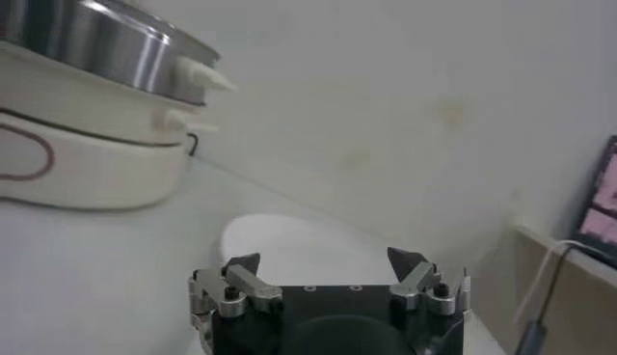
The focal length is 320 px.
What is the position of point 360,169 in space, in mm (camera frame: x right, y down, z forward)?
(113, -32, 730)

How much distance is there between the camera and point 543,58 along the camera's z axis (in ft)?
2.228

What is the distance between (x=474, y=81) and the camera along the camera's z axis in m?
0.692

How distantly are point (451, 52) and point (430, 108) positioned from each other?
0.412 feet

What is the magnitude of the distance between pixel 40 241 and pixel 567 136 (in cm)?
93.0

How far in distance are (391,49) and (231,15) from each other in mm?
359

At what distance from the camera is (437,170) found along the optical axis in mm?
725

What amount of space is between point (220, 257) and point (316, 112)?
43.3 centimetres

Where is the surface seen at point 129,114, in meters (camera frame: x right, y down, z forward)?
(-0.191, -0.073, 0.332)

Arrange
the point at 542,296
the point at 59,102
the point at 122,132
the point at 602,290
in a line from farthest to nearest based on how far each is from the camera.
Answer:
the point at 542,296
the point at 602,290
the point at 122,132
the point at 59,102

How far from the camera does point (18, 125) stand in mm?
287

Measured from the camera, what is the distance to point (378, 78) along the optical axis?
2.293 ft

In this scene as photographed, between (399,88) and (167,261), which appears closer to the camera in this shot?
(167,261)

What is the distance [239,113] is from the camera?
72.2cm

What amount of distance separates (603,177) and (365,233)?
0.535m

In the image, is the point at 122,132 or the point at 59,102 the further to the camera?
the point at 122,132

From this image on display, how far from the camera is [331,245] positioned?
52.1 centimetres

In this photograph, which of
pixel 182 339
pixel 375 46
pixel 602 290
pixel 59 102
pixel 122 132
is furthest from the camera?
pixel 375 46

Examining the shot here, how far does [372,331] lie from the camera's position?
0.428 feet

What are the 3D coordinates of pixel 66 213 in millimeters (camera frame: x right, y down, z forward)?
(-263, 33, 338)

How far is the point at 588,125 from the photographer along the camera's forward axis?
0.696 metres

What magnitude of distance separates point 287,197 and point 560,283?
0.540 m

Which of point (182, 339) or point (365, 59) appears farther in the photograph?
point (365, 59)
